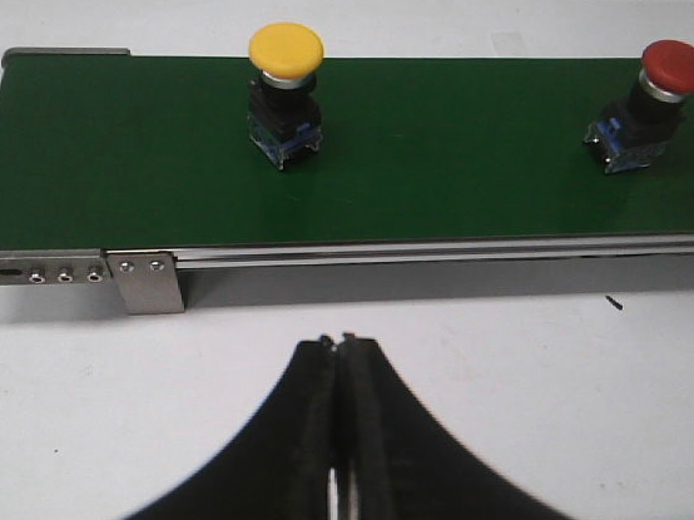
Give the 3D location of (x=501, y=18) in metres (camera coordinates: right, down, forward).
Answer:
(0.143, -0.223, 0.565)

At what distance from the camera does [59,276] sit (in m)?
0.32

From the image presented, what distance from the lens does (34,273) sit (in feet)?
1.04

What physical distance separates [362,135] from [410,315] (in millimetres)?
118

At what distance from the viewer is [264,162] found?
1.182ft

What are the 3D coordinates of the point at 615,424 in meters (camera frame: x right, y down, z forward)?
(0.159, 0.097, 0.373)

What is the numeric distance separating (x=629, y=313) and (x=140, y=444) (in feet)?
1.03

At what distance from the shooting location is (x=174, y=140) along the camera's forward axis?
361 millimetres

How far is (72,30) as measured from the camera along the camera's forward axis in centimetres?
49.9

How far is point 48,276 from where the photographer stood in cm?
32.1

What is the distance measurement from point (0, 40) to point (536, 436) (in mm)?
491

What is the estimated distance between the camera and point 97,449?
1.100 ft

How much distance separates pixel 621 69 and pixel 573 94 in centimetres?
5.1

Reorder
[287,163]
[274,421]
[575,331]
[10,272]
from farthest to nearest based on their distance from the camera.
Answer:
[575,331] > [287,163] > [10,272] > [274,421]

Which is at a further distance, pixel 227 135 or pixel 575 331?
pixel 575 331

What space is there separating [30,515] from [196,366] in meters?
0.11

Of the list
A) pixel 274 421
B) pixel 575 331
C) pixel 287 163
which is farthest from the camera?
pixel 575 331

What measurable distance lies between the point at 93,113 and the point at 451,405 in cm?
27.6

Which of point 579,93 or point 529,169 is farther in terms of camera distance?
point 579,93

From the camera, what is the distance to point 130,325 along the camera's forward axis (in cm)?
37.3

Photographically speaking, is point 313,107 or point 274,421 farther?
point 313,107

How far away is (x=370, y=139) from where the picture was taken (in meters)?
0.38

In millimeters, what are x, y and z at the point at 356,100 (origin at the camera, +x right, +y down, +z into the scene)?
(6, -103, 394)
